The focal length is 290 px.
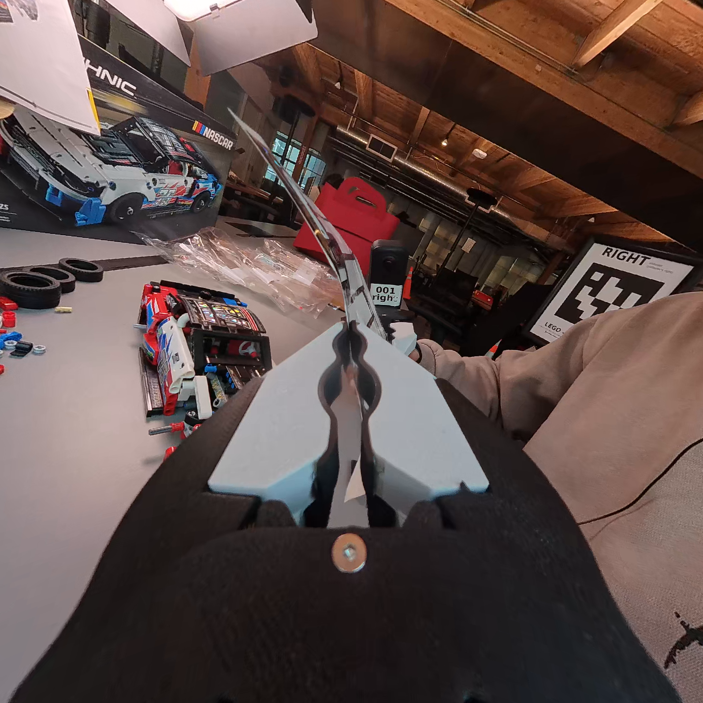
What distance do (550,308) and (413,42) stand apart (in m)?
3.98

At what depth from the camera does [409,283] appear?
3354mm

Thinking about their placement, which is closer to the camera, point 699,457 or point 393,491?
point 393,491

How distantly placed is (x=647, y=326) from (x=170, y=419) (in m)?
0.49

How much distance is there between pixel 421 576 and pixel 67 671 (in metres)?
0.05

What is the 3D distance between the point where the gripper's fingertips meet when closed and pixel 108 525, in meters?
0.18

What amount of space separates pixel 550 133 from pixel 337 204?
147.67 inches

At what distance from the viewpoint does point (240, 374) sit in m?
0.26

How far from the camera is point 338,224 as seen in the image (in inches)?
40.98

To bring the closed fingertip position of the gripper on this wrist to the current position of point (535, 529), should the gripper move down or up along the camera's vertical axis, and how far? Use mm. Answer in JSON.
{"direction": "down", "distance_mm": 49}

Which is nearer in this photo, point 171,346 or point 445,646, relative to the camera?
point 445,646

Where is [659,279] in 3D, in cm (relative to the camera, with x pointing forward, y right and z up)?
(63.7, 66.5, 15.6)

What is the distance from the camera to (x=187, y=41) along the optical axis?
508 millimetres

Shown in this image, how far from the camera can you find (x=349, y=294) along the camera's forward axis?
15.2 centimetres

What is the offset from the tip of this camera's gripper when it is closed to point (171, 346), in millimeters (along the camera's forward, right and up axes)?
(112, -162, -10)

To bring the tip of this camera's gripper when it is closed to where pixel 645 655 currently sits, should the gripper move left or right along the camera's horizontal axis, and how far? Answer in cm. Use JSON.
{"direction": "right", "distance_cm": 4.3}

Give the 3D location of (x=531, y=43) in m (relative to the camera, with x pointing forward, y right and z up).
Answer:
(2.968, 1.814, 3.104)

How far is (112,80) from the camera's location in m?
0.42

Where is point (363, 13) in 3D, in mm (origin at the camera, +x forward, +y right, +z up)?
(3150, 131, 3608)

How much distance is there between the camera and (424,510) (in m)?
0.06

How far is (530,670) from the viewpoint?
0.128 feet

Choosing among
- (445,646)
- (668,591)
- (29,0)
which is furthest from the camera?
(29,0)

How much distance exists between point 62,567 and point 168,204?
2.031 feet

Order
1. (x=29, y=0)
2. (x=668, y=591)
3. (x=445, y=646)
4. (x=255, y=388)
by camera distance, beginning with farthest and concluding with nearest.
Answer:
1. (x=29, y=0)
2. (x=668, y=591)
3. (x=255, y=388)
4. (x=445, y=646)

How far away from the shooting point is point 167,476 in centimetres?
6.6

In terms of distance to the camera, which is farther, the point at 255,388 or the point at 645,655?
the point at 255,388

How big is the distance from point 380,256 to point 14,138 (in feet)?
1.58
